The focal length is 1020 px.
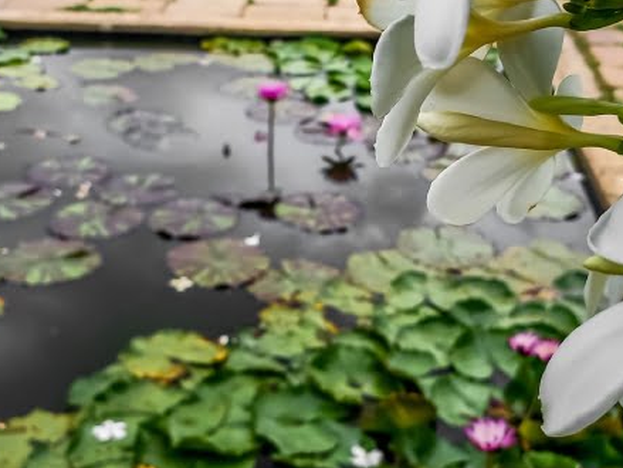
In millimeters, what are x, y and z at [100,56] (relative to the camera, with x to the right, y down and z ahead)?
(-687, -579, 3332)

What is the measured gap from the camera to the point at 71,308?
2.05 metres

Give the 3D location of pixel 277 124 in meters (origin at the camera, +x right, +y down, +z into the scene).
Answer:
(-0.10, -0.31, 2.90)

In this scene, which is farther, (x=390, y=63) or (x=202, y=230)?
(x=202, y=230)

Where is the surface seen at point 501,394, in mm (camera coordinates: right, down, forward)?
(326, 276, 1730)

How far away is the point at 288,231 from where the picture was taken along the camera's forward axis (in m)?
2.34

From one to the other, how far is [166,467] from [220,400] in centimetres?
18

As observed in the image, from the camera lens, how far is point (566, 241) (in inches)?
91.2

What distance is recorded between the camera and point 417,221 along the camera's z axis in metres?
2.40

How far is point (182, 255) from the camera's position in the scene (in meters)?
2.21

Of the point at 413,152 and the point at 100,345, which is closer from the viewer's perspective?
the point at 100,345

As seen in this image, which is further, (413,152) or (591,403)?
(413,152)

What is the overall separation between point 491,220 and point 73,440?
3.86ft

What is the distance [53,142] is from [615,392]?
2625 mm

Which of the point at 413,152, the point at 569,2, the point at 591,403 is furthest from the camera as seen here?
the point at 413,152

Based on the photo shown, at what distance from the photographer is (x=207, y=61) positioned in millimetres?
3304

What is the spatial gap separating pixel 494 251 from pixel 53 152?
1.20 m

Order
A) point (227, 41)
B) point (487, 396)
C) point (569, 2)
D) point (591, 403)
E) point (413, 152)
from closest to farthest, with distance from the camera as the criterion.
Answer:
point (591, 403), point (569, 2), point (487, 396), point (413, 152), point (227, 41)

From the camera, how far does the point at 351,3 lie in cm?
374

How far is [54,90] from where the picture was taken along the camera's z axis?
122 inches

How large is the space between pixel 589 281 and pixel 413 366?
139 centimetres

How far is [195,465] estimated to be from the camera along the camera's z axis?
5.17 ft

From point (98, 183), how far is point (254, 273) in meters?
0.59
